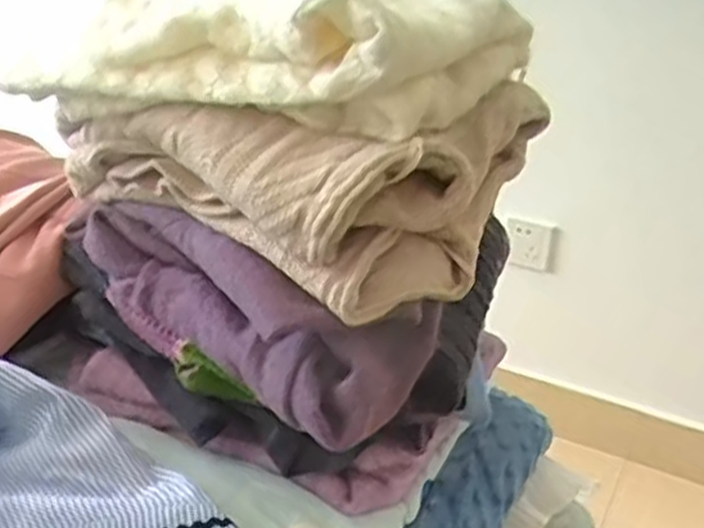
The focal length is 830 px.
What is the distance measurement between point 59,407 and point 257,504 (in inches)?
5.55

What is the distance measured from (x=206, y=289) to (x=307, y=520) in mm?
163

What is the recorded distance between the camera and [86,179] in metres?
0.58

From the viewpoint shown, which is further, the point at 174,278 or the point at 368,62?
the point at 174,278

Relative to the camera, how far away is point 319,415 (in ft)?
1.53

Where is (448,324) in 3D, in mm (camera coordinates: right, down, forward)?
(65, 40, 558)

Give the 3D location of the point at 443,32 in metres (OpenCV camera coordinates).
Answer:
(0.054, -0.137, 0.495)

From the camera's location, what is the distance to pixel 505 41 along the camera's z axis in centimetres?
57.7

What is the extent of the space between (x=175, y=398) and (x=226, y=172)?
178mm

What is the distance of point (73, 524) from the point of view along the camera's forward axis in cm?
48.5

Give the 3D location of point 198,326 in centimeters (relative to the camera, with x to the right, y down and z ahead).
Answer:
(-9.7, 4.0, 52.7)

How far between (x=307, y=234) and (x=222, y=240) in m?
0.07

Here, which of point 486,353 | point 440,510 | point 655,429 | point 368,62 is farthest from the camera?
point 655,429

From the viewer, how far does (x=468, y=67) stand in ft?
1.82

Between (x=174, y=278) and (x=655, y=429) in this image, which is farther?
(x=655, y=429)

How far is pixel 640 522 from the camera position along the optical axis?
4.464 ft

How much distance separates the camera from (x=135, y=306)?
1.854 feet

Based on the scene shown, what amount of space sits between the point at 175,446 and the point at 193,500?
0.09 m

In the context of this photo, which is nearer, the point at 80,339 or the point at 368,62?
the point at 368,62

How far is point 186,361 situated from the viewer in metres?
0.56

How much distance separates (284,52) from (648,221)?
0.71 metres

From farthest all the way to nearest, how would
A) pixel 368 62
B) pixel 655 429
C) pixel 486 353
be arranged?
pixel 655 429 > pixel 486 353 > pixel 368 62

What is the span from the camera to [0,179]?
68.4 centimetres
